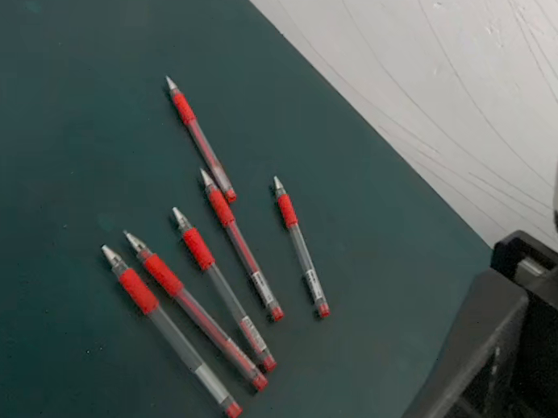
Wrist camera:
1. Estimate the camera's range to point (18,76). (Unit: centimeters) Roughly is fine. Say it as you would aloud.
forty-four centimetres
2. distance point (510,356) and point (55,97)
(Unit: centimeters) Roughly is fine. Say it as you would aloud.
thirty-eight centimetres
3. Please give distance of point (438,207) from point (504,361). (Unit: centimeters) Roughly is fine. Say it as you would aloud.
forty-six centimetres
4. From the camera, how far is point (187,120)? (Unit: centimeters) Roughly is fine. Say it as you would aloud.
fifty centimetres
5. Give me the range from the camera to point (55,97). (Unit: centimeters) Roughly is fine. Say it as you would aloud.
forty-five centimetres
